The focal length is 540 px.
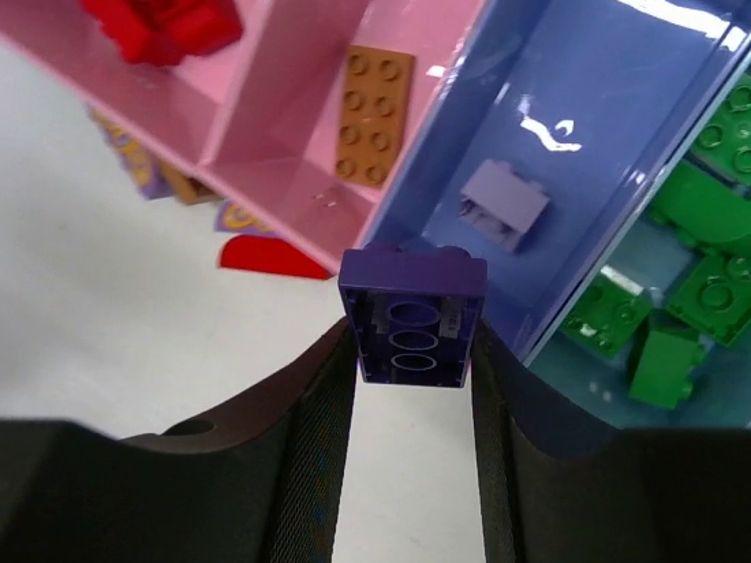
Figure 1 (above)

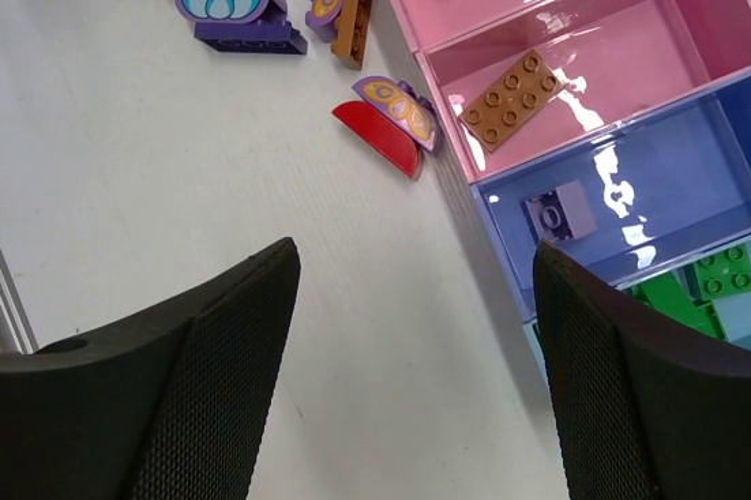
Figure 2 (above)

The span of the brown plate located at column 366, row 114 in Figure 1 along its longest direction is 6.3 cm.
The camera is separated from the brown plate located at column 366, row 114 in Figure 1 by 25.2 cm.
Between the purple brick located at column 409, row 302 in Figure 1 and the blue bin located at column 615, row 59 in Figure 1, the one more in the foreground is the purple brick.
